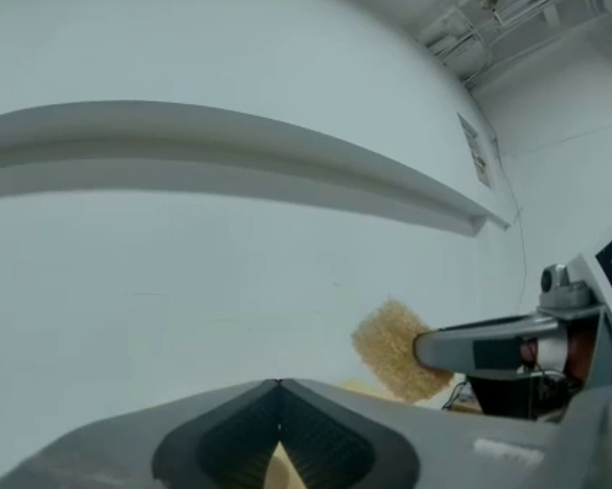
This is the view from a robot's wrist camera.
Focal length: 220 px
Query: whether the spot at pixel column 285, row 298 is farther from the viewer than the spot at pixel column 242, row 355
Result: Yes.
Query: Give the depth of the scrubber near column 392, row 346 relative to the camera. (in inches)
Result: That's 6.6 inches.
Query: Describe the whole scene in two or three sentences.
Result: A wide-angle view shows a large white wall with a long pale ledge running across it. On the right, a grey and black gripper-like device holds a tan, rough-textured block, with some cables nearby. Part of a grey device with a dark, ridged opening fills the bottom edge.
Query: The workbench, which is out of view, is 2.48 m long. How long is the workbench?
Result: 2.48 m
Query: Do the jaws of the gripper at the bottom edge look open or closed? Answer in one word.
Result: Closed
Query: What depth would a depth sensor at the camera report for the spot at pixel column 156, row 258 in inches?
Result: The spot at pixel column 156, row 258 sits about 18.0 inches away.
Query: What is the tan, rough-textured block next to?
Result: The end of the grey and black device
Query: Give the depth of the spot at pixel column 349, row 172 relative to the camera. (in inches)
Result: Roughly 32.7 inches.
